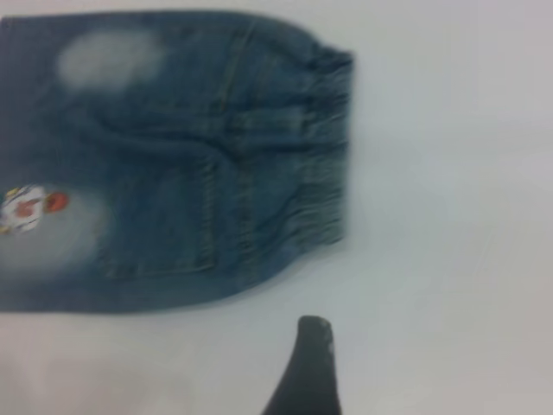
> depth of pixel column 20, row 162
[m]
0.607
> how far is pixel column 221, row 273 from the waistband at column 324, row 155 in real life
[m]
0.150
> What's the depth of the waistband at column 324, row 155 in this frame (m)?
0.508
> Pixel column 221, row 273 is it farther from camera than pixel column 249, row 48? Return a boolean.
False
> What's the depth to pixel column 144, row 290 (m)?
0.496
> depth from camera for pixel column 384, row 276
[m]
0.449
